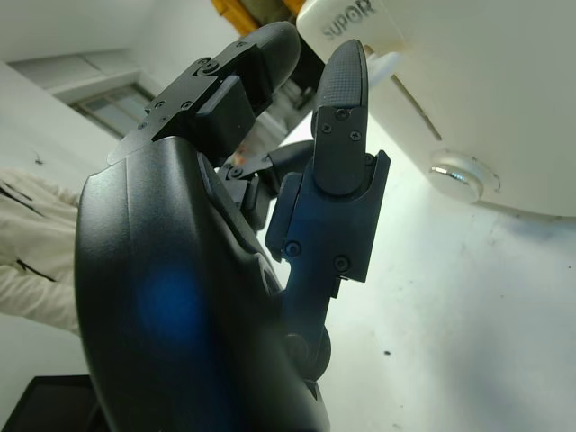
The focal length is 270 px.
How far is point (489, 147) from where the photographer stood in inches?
5.43

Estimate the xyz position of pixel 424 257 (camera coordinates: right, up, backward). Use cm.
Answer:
(11.1, -3.8, -20.8)

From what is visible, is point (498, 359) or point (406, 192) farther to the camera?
point (406, 192)

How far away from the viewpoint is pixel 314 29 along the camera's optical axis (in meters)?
0.133

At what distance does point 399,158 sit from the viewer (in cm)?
28.4

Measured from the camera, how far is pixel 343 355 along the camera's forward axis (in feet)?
0.688

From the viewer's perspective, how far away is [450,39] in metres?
0.101

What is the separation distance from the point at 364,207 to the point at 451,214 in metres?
0.176

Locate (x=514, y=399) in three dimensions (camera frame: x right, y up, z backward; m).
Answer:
(0.117, -0.095, -0.129)

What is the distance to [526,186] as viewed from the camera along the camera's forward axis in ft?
0.485

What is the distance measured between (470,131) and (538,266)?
9.4 centimetres

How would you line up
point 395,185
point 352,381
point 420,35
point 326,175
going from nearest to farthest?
point 326,175 < point 420,35 < point 352,381 < point 395,185

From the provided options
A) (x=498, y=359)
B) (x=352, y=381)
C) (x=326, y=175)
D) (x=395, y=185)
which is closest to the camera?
(x=326, y=175)

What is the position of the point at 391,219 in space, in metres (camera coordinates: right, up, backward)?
(0.103, -0.010, -0.249)

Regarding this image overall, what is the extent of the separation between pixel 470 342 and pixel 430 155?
0.379 ft

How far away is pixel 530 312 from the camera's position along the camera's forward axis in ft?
0.477

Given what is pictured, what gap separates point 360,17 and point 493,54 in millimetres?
53

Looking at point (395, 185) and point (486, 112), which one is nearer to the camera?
point (486, 112)

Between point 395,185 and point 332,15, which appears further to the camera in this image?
point 395,185

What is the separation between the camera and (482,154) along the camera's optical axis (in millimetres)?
144

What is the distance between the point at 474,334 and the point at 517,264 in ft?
0.168

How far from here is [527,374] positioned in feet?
0.429

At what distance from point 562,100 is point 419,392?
16.7cm
